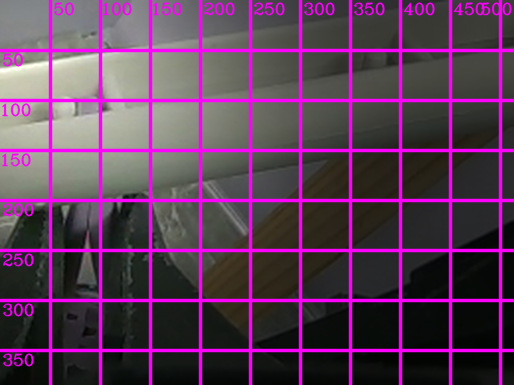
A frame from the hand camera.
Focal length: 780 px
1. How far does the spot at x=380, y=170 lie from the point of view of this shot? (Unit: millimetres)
Depth: 448 millimetres.
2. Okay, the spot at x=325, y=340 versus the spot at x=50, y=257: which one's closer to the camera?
Looks like the spot at x=50, y=257.
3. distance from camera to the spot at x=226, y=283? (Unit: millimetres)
Looks like 535 millimetres.
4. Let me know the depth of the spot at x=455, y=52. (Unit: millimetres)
Estimated at 141 millimetres.
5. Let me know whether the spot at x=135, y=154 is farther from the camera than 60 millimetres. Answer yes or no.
yes
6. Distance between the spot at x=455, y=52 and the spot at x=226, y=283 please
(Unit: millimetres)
Approximately 407 millimetres.
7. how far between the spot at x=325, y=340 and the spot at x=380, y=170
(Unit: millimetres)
Just about 246 millimetres.
